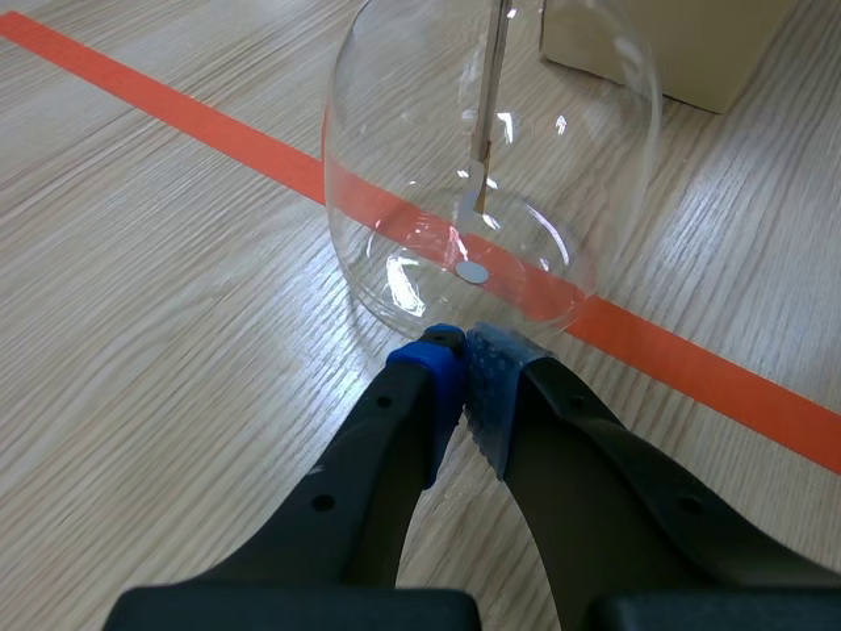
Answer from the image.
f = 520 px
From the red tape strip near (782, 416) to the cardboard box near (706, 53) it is sixteen centimetres.
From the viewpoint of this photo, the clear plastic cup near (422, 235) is nineteen centimetres away.
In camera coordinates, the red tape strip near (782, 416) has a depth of sixteen centimetres.
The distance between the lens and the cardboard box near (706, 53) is twenty-three centimetres.
